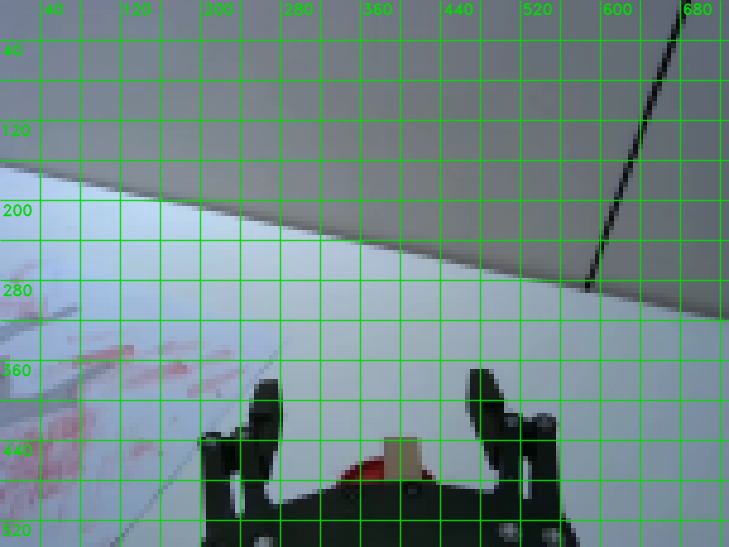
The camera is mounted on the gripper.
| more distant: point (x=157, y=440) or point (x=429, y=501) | point (x=157, y=440) |
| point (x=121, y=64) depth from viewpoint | 18.6 in |
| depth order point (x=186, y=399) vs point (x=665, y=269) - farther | point (x=665, y=269) |
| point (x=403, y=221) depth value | 17.7 in |
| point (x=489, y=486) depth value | 9.8 in |
